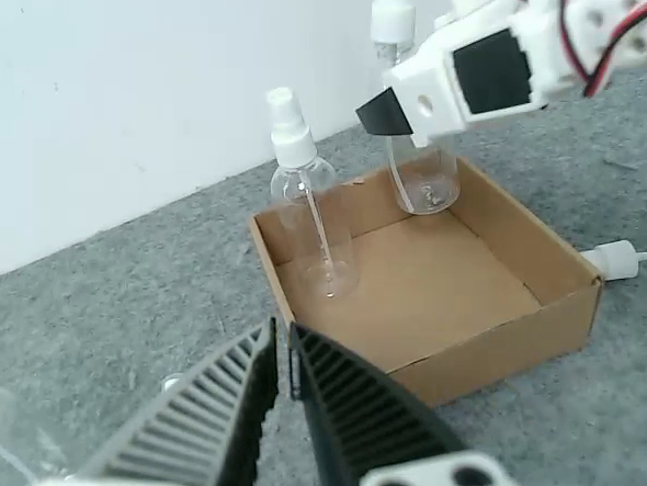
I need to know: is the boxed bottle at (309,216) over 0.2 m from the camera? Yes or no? Yes.
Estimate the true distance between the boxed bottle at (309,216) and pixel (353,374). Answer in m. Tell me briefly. About 0.189 m.
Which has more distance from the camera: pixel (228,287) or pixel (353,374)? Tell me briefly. Pixel (228,287), by depth.
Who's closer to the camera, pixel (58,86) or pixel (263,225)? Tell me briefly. It's pixel (263,225).
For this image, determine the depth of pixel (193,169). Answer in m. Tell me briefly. I'd say 0.471 m.
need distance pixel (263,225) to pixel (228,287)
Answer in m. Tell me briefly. Roughly 0.053 m.
